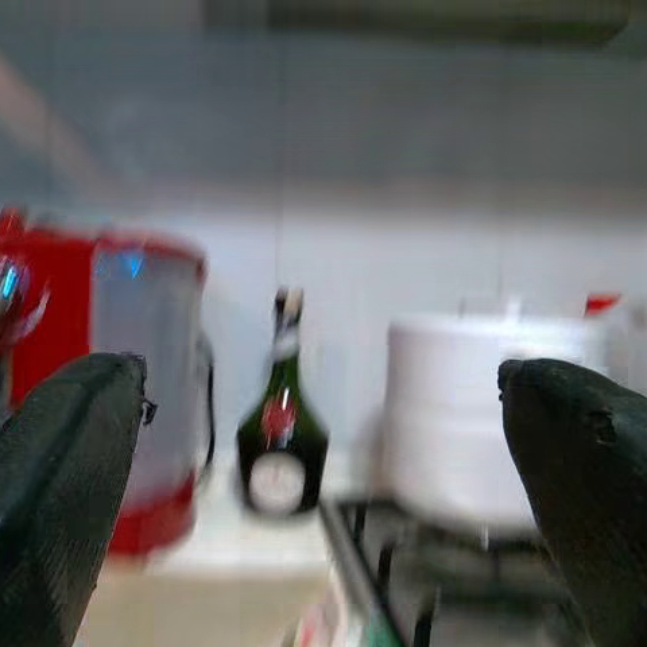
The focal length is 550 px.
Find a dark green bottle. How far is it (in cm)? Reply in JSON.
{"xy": [281, 437], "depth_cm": 54.4}
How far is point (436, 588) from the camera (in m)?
0.40
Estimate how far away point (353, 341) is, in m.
0.67
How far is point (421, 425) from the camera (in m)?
0.47
